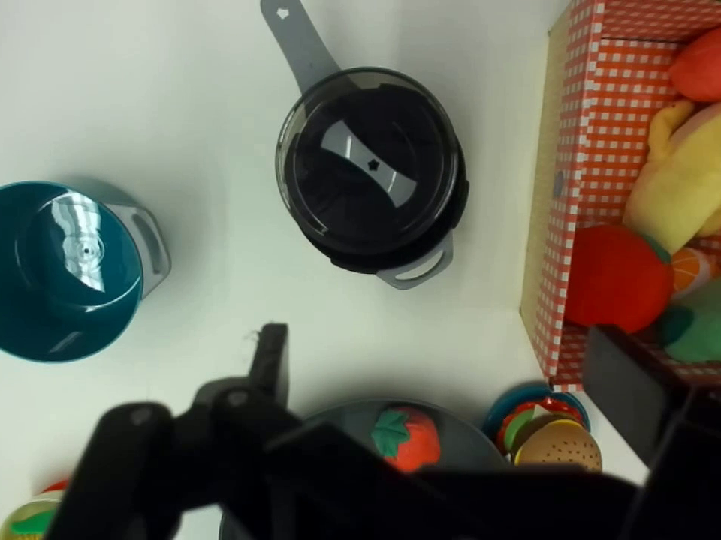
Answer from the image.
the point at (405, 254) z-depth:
14.1 inches
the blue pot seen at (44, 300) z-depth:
15.8 inches
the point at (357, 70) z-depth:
13.1 inches
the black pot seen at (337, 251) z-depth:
13.9 inches
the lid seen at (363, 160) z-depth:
12.8 inches
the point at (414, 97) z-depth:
13.1 inches
